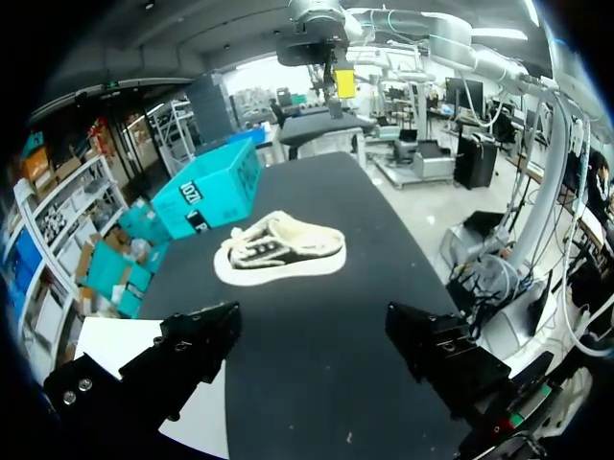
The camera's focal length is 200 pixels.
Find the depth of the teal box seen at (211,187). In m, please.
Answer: 0.475m.
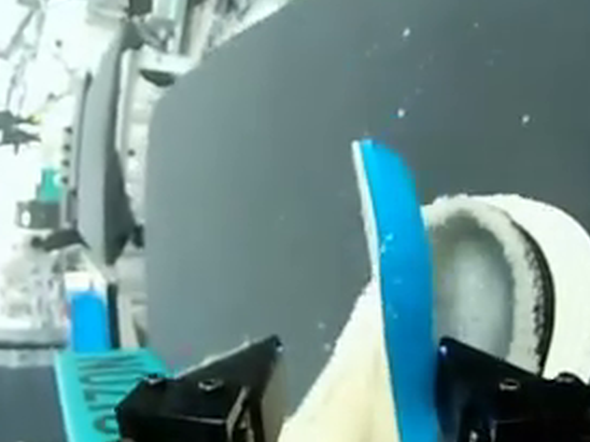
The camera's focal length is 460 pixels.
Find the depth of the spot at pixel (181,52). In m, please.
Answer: 2.853m.
